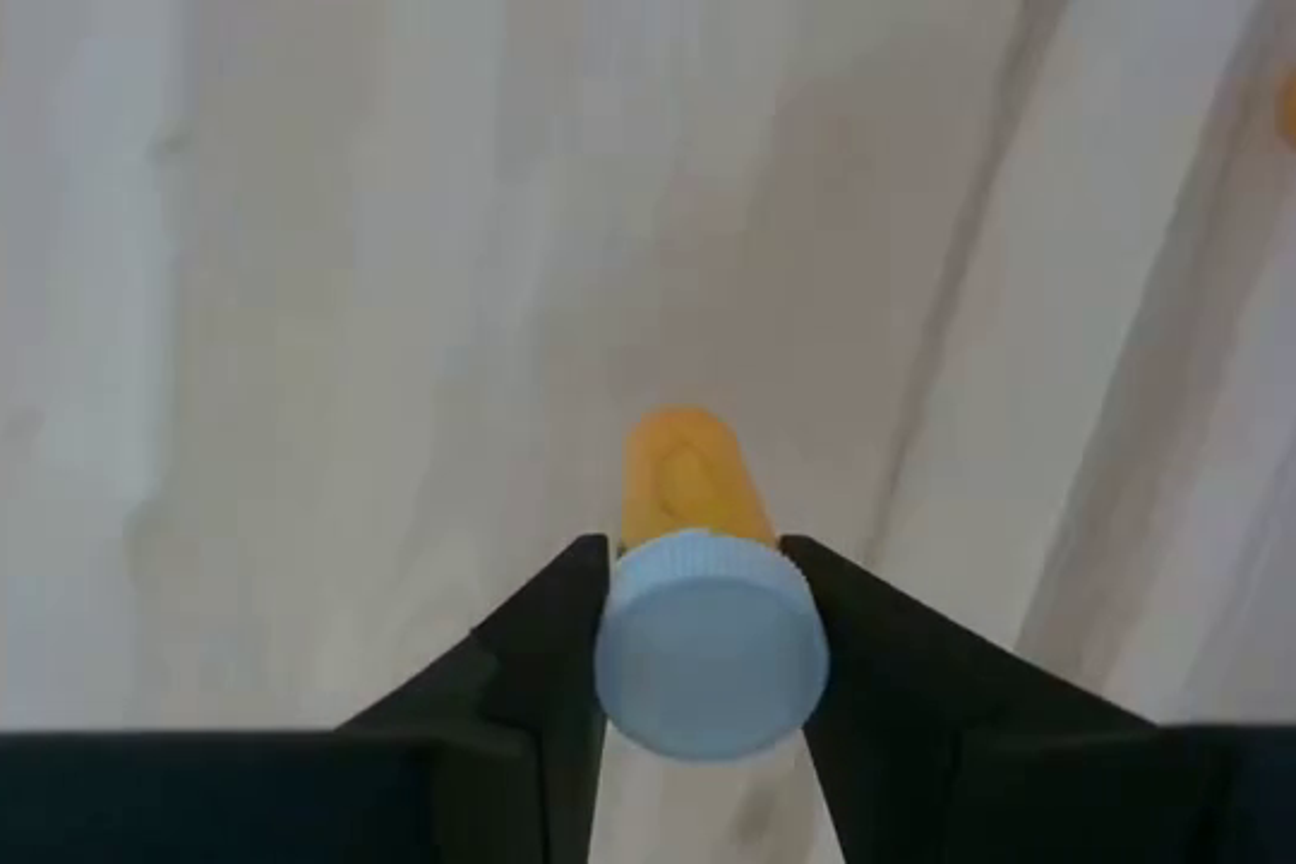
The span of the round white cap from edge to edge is 24mm.
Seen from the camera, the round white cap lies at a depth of 81mm.
